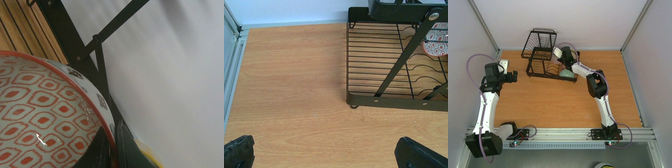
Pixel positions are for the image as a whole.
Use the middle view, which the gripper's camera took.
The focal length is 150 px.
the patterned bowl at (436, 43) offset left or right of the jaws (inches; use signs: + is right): 9.8
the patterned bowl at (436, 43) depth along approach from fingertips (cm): 28.3
